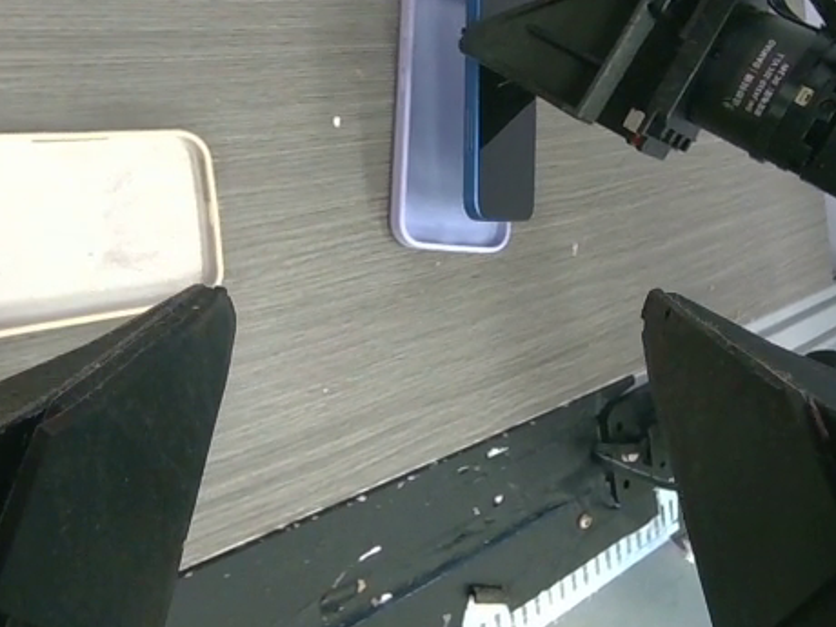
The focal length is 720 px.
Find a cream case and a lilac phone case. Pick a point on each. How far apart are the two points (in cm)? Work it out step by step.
Cream case: at (33, 231), depth ≈ 27.8 cm
Lilac phone case: at (429, 113), depth ≈ 39.7 cm
Offset in the image plane ≈ 16.5 cm
Depth offset = 39.7 - 27.8 = 11.9 cm
Straight-line distance = √(offset in the image plane² + depth offset²) = √(16.5² + 11.9²) = 20.3 cm
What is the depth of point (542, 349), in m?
0.445
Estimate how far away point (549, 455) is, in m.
0.447
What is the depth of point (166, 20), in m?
0.312
